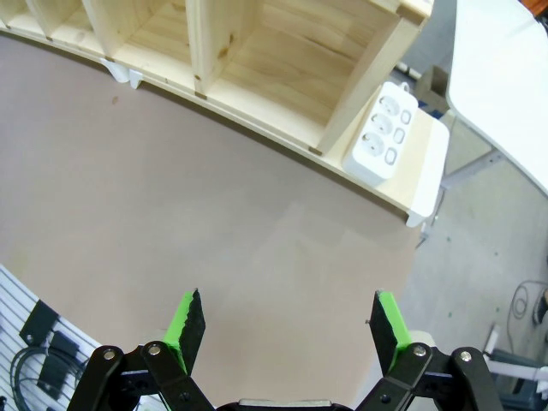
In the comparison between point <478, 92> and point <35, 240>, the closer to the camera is point <35, 240>.
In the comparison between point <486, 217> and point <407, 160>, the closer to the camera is point <407, 160>.
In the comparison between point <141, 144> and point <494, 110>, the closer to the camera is point <141, 144>.
